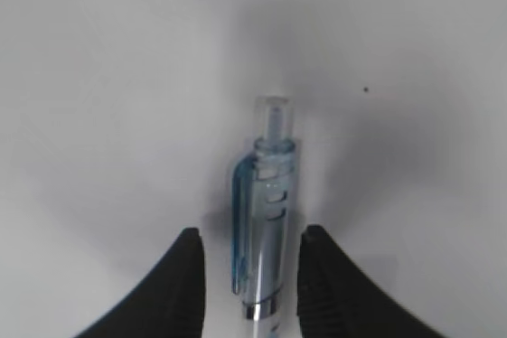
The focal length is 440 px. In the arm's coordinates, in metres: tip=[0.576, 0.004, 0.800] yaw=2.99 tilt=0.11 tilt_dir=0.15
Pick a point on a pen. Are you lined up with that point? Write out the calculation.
Pen: at (267, 217)
Where the gripper would land: (248, 239)
Gap right in the picture: about 0.005 m
Gap up in the picture: about 0.008 m
Picture right, in the arm's axes = (cos(yaw), sin(yaw)) = (cos(2.99), sin(2.99)) = (-0.989, 0.151)
Picture up, in the arm's axes = (-sin(yaw), cos(yaw)) = (-0.151, -0.989)
Move = gap right * picture right + gap up * picture up = 0.005 * (-0.989, 0.151) + 0.008 * (-0.151, -0.989) = (-0.006, -0.007) m
Goal = tip + move = (0.576, 0.004) + (-0.006, -0.007) = (0.570, -0.003) m
Length of the move = sqrt((-0.006)^2 + (-0.007)^2) = 0.009 m
Lined up (within 0.02 m)? 0.009 < 0.02, so yes
